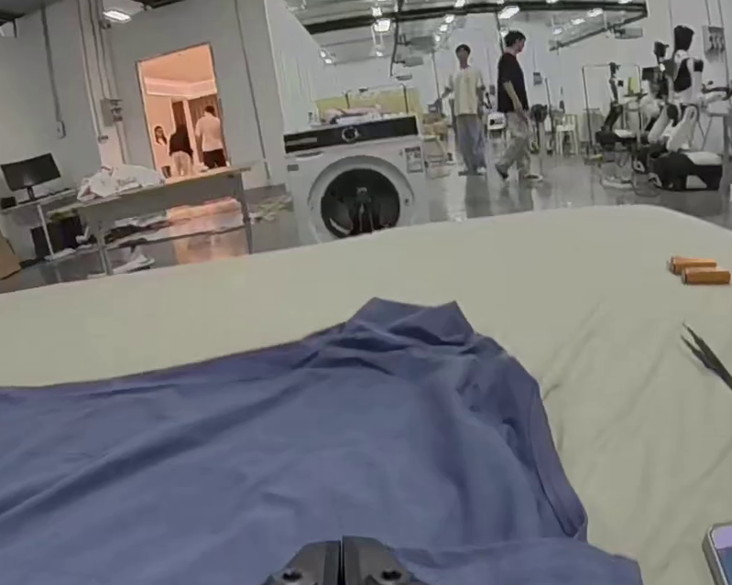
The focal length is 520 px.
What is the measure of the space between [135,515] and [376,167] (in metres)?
1.98

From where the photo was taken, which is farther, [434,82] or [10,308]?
[434,82]

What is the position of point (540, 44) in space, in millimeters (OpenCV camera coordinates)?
(2869, -4076, 7657)

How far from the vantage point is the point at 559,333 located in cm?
56.0

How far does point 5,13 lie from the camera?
5.04 m

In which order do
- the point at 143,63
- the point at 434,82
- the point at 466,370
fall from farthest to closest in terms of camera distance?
the point at 434,82, the point at 143,63, the point at 466,370

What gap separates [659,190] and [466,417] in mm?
4944

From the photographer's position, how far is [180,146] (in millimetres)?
7177

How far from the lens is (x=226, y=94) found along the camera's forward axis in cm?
673.5

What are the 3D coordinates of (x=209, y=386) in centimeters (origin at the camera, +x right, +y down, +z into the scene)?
(-16.7, 10.0, 53.3)

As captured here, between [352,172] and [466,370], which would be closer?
[466,370]

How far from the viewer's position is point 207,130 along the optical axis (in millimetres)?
7039

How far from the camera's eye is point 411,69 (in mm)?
7927

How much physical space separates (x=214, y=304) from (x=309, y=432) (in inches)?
18.88

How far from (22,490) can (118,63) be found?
7791mm

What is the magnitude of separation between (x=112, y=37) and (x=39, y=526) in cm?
797.0

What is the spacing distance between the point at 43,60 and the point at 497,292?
7.51 meters

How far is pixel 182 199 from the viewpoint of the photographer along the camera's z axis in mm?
2249

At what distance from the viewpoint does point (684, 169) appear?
163.24 inches

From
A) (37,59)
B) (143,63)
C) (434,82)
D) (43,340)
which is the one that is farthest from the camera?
(434,82)

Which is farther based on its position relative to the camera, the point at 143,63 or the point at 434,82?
the point at 434,82

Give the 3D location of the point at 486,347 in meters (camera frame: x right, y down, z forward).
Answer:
(0.120, 0.054, 0.511)

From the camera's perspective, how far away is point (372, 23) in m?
7.87
